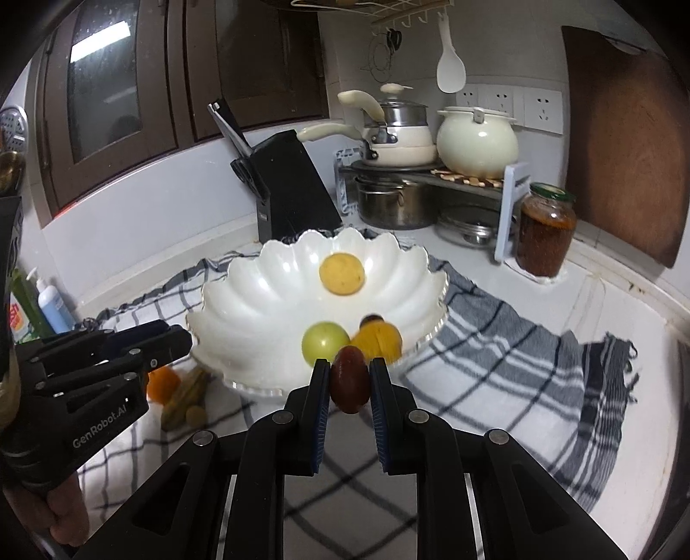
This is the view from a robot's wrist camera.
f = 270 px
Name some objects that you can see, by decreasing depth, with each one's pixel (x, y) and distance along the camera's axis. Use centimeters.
stainless steel pot: [383, 203], 52.2 cm
black knife block: [294, 200], 48.5 cm
cream ceramic pot: [479, 143], 34.8 cm
yellow fruit: [342, 274], 33.0 cm
white scalloped bowl: [249, 328], 31.6 cm
glass jar: [548, 219], 30.5 cm
green apple: [322, 340], 24.0 cm
yellow fruit: [375, 338], 22.5 cm
yellow fruit: [196, 416], 20.9 cm

